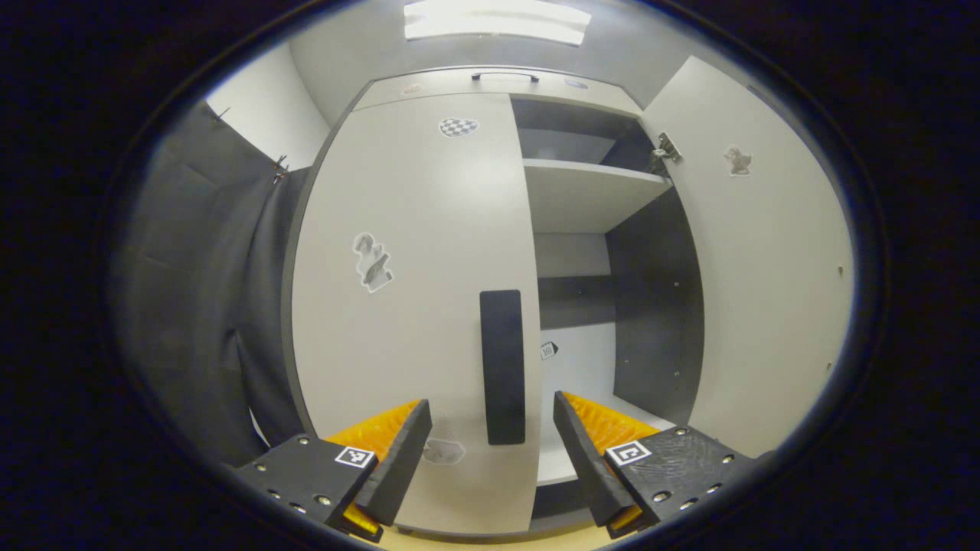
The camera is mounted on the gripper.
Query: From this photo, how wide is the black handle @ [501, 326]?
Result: approx. 2.9 cm
